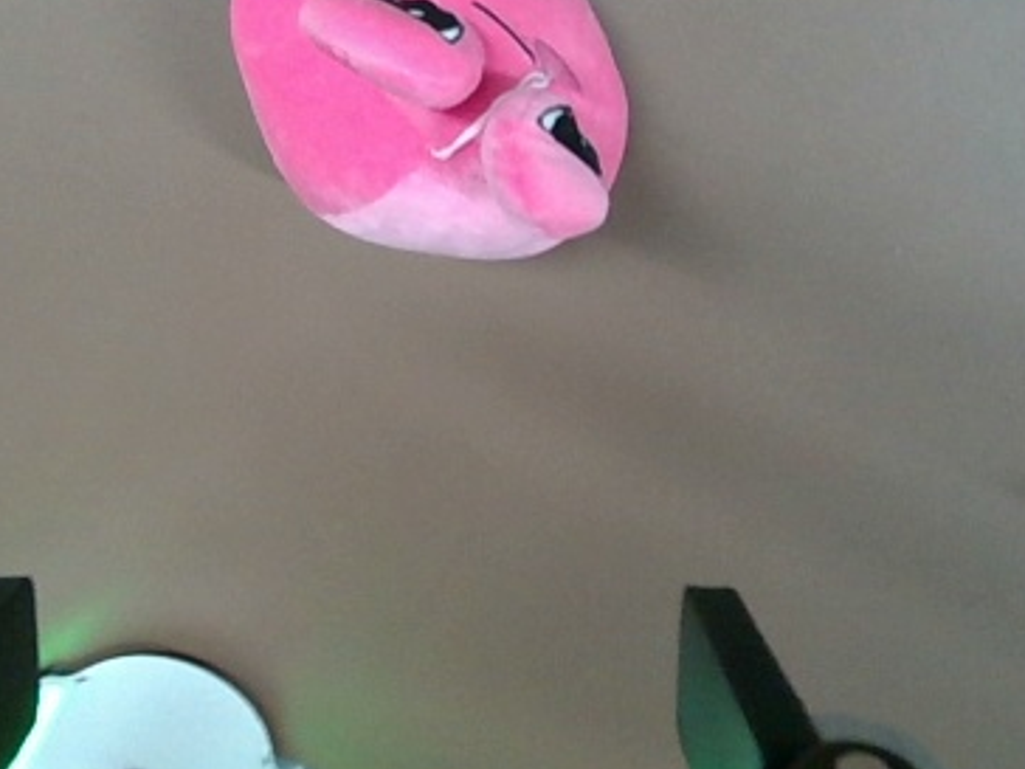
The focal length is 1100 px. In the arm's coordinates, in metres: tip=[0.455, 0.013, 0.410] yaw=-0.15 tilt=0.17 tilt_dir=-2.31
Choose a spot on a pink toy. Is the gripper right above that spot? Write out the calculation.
Pink toy: at (429, 71)
Going straight down, the gripper lands at: (469, 231)
Error right in the image ≈ -0.007 m
Error up in the image ≈ 0.069 m
Image right, in the arm's axes = (cos(yaw), sin(yaw)) = (cos(-0.15), sin(-0.15)) = (0.989, -0.149)
Image up, in the arm's axes = (-sin(yaw), cos(yaw)) = (0.149, 0.989)
Move = error right × image right + error up × image up = -0.007 × (0.989, -0.149) + 0.069 × (0.149, 0.989) = (0.003, 0.069) m
Goal = tip + move = (0.455, 0.013) + (0.003, 0.069) = (0.458, 0.082) m
Length of the move = √(0.003² + 0.069²) = 0.069 m
Lined up (within 0.02 m)? 0.069 ≥ 0.02, so no
